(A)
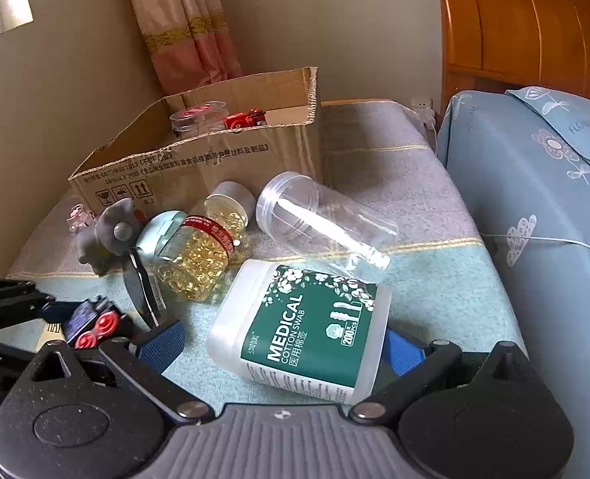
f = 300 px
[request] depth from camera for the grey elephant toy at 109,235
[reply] Maybe 223 mm.
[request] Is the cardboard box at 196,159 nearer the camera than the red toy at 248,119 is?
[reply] yep
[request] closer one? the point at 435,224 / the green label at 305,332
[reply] Pretty sure it's the green label at 305,332.
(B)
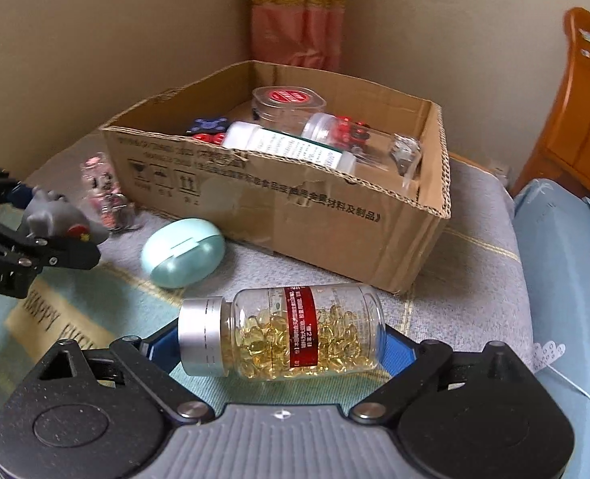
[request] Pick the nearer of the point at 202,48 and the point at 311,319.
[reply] The point at 311,319 is nearer the lens.
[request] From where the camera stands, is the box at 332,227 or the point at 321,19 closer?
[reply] The box at 332,227 is in front.
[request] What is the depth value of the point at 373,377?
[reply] It's roughly 155 mm from the lens.
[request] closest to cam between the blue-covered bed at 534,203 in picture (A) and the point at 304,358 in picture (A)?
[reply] The point at 304,358 in picture (A), it seems.
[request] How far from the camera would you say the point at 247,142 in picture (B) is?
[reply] I'd estimate 175 mm.
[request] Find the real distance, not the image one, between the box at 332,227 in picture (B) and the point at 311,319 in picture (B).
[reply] About 74 mm apart.
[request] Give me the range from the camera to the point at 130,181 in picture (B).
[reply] It's roughly 212 mm from the lens.
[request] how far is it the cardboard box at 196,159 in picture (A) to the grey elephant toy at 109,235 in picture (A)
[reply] Roughly 100 mm in a straight line.
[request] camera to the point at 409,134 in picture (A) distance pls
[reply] I'd estimate 337 mm.
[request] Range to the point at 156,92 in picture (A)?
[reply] Looks like 753 mm.
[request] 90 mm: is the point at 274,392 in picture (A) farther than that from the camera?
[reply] yep
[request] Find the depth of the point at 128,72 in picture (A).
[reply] Somewhere near 615 mm.
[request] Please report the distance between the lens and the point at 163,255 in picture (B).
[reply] Somewhere near 177 mm.
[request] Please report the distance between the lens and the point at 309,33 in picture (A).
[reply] 856 mm or so.
